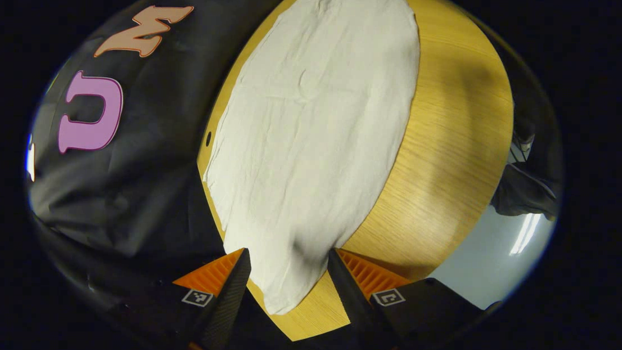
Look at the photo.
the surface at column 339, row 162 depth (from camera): 14.1 centimetres.
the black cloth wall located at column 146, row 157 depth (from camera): 43.0 centimetres.
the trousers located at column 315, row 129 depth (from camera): 16.4 centimetres.
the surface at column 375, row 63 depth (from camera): 12.0 centimetres.
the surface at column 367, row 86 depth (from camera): 12.7 centimetres.
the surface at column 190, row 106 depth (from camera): 49.5 centimetres.
